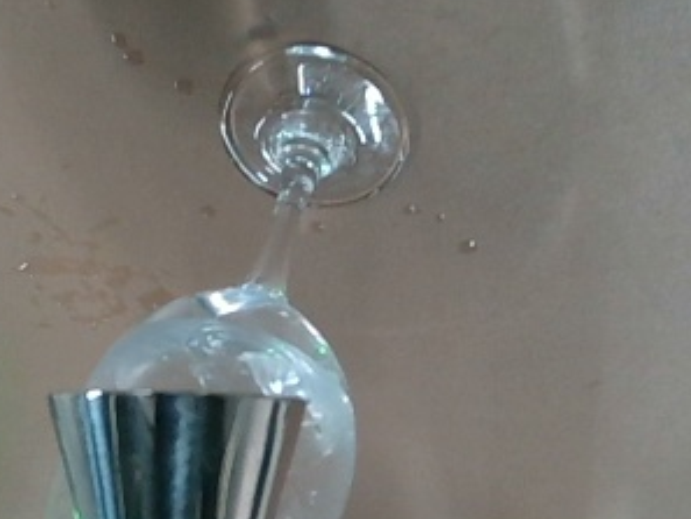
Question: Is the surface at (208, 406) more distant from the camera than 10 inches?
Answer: No.

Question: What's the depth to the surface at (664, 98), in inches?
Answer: That's 12.1 inches.

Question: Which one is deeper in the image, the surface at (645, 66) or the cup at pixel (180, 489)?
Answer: Looks like the surface at (645, 66).

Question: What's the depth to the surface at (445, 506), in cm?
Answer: Looks like 50.3 centimetres.

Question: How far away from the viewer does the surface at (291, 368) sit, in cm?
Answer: Depth: 22.4 centimetres.

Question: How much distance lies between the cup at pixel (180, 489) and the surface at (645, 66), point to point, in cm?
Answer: It's about 22.8 centimetres.

